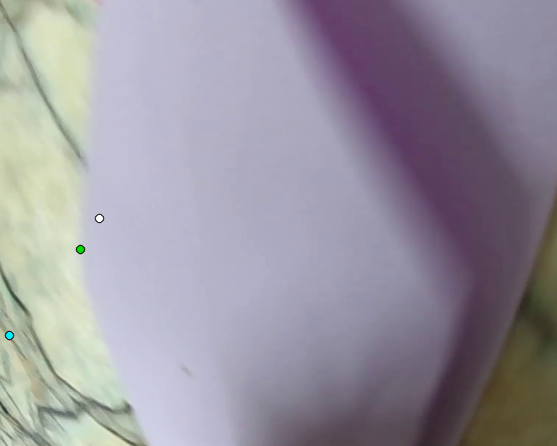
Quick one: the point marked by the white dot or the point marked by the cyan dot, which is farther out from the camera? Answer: point marked by the cyan dot
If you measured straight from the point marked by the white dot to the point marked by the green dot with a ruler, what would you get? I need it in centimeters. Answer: 1.5
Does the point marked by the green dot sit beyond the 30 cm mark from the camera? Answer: no
